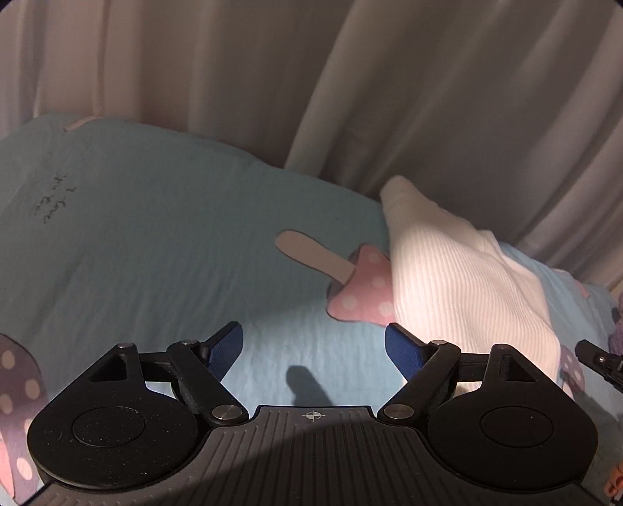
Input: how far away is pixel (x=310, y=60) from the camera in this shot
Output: 318 mm.
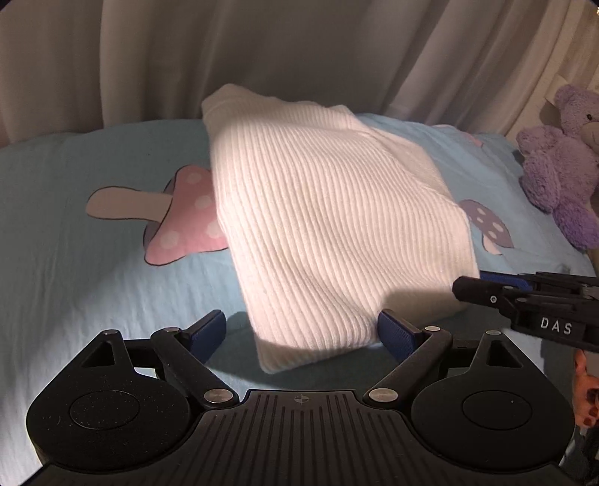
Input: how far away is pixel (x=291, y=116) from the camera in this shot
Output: 248 mm.
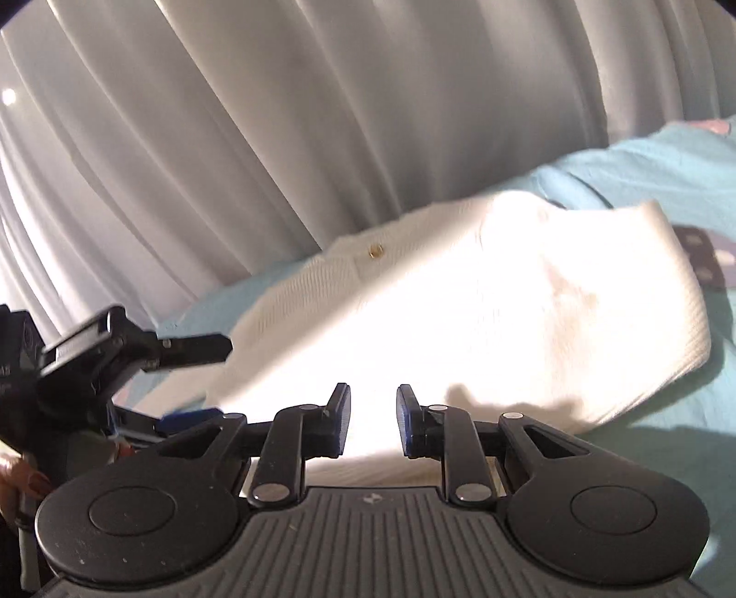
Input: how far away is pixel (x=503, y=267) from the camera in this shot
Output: 252 mm.
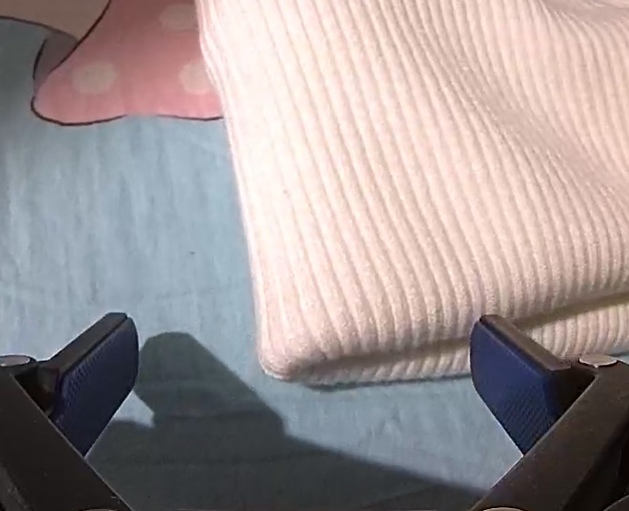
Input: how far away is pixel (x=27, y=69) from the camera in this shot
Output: 199 mm.
